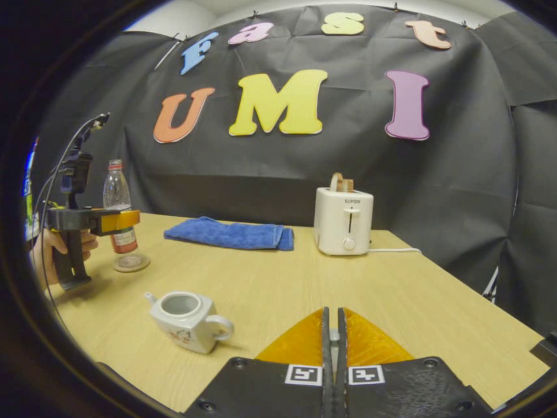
Query: In three-dimensional space, how far apart are the white toaster at x=344, y=222 and point x=468, y=123? Answer in a sentence.
Result: Measured point to point, the white toaster at x=344, y=222 and point x=468, y=123 are 543 millimetres apart.
Query: The wooden table at x=425, y=302 from the blue cloth at x=229, y=234, distance? Answer in a sentence.
Result: The wooden table at x=425, y=302 and the blue cloth at x=229, y=234 sit about 477 millimetres from each other.
Query: From where this photo was taken, how far away is the wooden table at x=425, y=302? Answer in a sentence.
Result: The estimated depth of the wooden table at x=425, y=302 from the camera is 237 millimetres.
